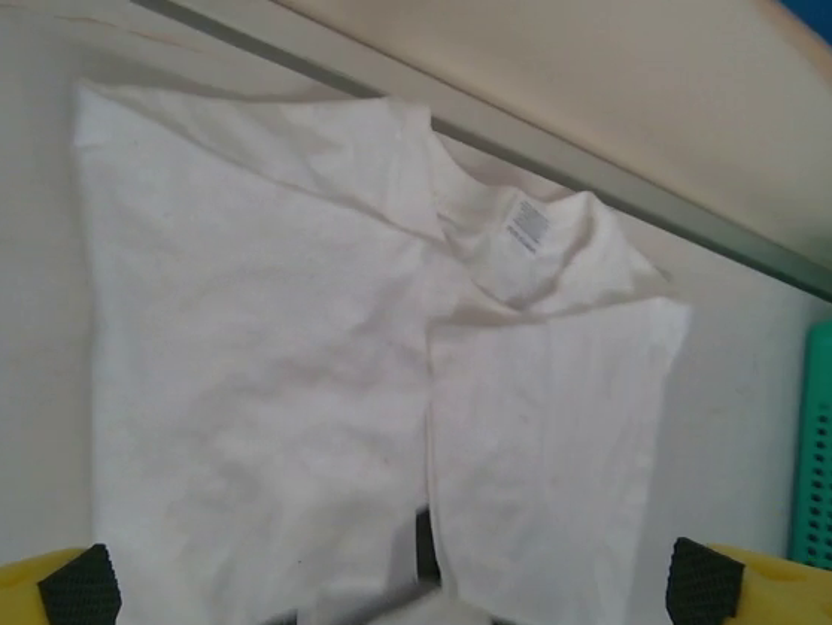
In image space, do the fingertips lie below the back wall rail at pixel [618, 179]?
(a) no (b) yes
(b) yes
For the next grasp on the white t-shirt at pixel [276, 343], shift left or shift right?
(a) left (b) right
(a) left
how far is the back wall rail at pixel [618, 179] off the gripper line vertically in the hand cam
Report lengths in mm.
up by 12 millimeters
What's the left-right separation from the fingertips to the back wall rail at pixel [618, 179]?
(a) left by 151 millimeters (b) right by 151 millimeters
(b) right by 151 millimeters
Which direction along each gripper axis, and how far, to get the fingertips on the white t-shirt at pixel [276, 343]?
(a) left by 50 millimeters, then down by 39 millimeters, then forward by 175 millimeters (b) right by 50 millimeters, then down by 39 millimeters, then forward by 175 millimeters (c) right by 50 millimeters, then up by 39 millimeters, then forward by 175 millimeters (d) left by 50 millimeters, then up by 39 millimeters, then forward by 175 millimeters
(a) left by 50 millimeters, then down by 39 millimeters, then forward by 175 millimeters
